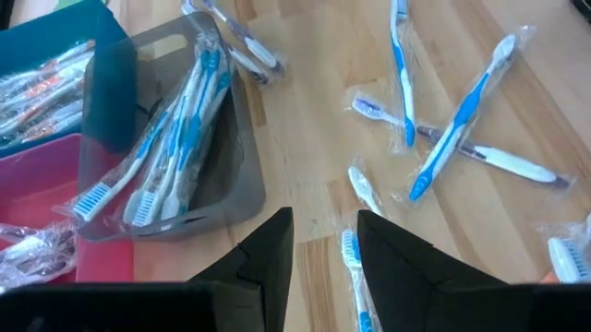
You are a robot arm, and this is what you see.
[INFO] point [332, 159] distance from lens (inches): 11.2
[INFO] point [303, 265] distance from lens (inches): 10.2
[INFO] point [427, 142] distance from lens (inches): 10.5
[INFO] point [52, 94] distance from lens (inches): 14.3
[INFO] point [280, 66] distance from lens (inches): 13.3
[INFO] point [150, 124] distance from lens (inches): 11.5
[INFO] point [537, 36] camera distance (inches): 11.0
